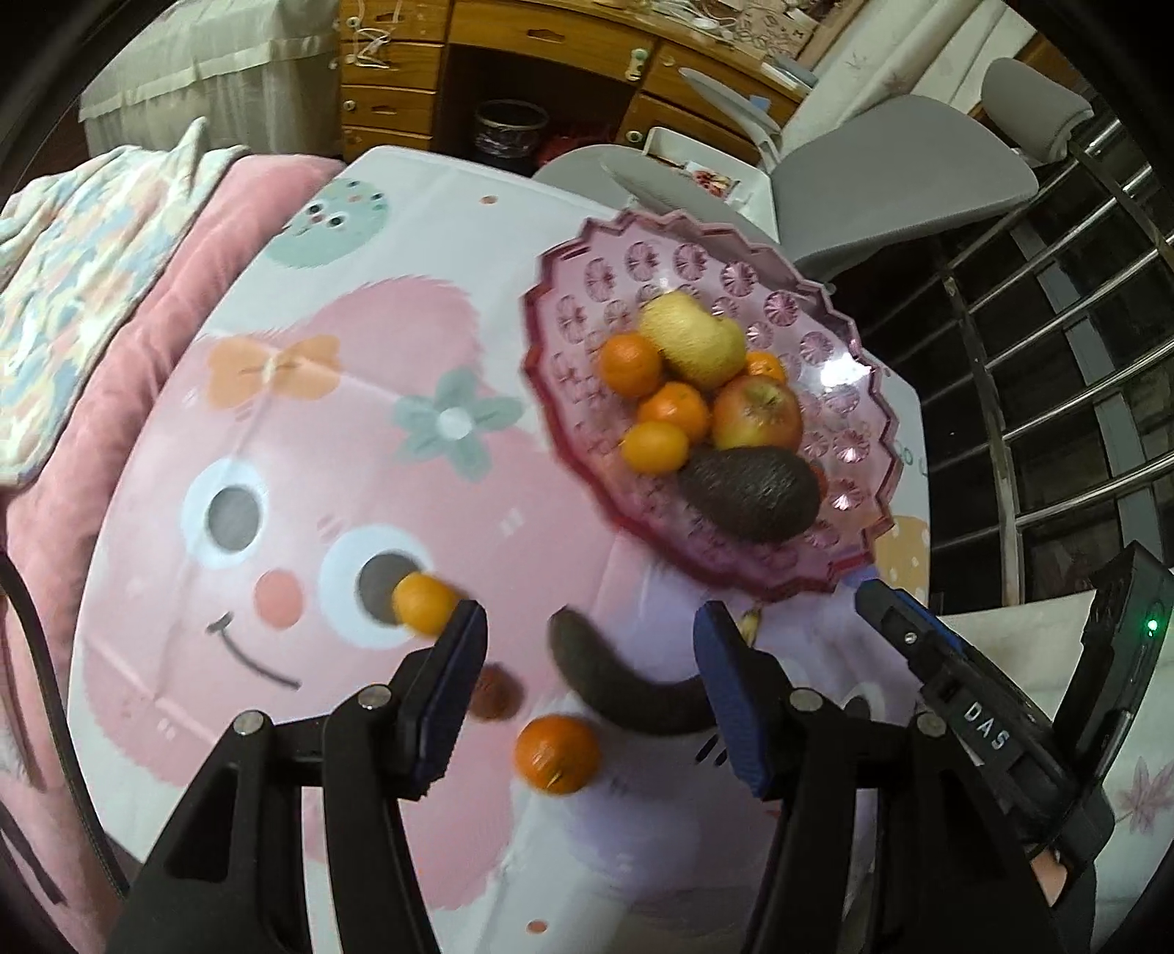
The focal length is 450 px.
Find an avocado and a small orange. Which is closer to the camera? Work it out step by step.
Avocado: pixel (760, 494), depth ≈ 22.2 cm
Small orange: pixel (556, 750), depth ≈ 19.3 cm
Comparison: 19.3 < 22.2
Closer to the camera: small orange
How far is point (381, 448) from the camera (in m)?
0.247
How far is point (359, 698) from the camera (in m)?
0.074
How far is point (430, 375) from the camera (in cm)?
26.8
